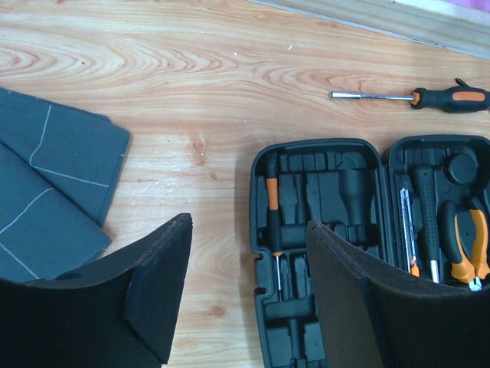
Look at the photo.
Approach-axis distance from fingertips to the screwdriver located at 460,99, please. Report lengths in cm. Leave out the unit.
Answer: 22.0
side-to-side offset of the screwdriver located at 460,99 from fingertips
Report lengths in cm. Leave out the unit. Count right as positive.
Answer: 23.9
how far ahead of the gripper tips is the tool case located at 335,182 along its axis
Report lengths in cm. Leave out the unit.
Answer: 13.3
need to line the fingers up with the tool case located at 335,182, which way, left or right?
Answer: right
